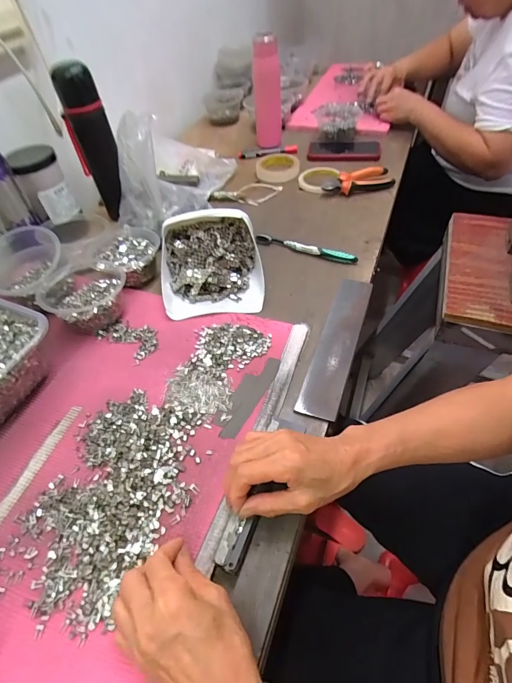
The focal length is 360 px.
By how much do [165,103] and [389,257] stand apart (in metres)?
1.018

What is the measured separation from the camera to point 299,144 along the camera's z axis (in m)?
1.025

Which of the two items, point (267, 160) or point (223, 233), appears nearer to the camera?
point (223, 233)

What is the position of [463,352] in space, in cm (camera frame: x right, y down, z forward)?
(34.5, 1.8, 60.1)

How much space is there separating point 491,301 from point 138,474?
22.25 inches

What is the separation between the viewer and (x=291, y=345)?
48.3cm

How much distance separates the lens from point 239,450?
0.346 m

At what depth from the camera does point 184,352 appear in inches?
19.52

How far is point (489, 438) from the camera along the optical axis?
1.149ft

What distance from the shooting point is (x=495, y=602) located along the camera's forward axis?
287 millimetres

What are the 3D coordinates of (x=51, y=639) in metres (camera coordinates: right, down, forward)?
(-0.171, 0.249, 0.303)

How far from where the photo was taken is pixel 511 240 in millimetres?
636

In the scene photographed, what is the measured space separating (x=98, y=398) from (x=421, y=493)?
1.553 feet

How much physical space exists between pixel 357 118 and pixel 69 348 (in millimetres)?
879

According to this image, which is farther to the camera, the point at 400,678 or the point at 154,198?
the point at 154,198

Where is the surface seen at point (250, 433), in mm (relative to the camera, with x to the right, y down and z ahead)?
(-5, 94, 369)

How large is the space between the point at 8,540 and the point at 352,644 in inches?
16.68

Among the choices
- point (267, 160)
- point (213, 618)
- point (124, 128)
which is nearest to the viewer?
point (213, 618)

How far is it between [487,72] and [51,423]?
1087mm

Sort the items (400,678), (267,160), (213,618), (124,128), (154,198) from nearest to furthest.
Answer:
(213,618)
(400,678)
(124,128)
(154,198)
(267,160)

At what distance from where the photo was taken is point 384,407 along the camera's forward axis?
74.7 centimetres

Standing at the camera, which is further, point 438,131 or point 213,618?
point 438,131

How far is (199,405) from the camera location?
0.434 meters
